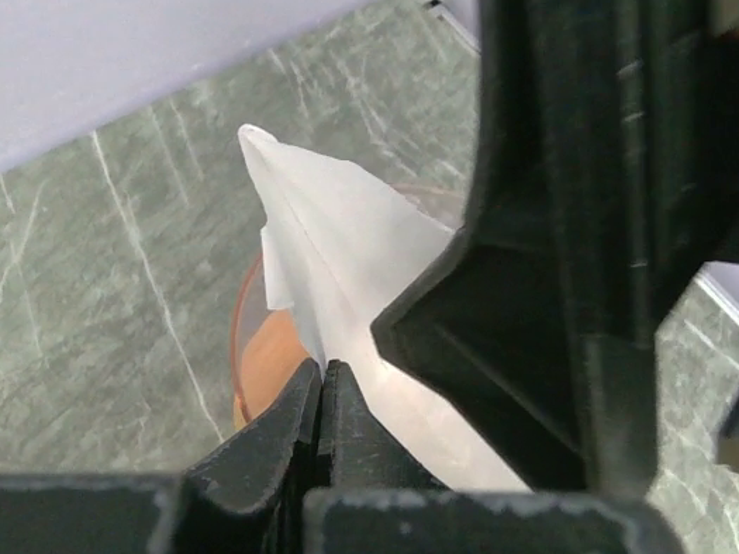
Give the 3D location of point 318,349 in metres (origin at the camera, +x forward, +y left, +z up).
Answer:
(0.170, 0.014, -0.020)

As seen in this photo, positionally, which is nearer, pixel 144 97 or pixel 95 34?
pixel 95 34

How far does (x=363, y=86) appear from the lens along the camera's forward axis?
1.703 ft

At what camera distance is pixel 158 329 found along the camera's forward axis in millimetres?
384

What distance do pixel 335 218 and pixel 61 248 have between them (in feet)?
0.98

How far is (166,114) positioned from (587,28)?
1.442 feet

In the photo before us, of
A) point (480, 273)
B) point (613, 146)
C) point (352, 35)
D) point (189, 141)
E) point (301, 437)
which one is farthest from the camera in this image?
point (352, 35)

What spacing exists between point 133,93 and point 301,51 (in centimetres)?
14.9

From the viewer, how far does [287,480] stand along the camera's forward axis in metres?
0.08

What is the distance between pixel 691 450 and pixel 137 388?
0.40 m

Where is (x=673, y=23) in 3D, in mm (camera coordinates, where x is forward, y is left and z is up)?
(65, -32, 26)

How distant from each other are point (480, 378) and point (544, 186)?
0.06 m

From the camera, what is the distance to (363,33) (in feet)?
1.79

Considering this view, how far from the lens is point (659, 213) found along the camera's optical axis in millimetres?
75

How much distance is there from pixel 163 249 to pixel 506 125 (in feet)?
1.20

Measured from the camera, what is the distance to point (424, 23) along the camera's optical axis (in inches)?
22.57

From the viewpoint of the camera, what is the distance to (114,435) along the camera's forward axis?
1.149 feet

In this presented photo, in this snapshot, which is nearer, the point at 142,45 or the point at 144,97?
the point at 142,45

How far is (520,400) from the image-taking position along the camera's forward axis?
0.388 feet

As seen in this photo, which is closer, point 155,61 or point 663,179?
point 663,179

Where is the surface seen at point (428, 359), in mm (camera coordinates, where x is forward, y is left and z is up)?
(149, -14, -20)

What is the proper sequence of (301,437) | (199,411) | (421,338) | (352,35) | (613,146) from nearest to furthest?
(613,146), (301,437), (421,338), (199,411), (352,35)

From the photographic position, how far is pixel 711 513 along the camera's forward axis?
43.5 centimetres
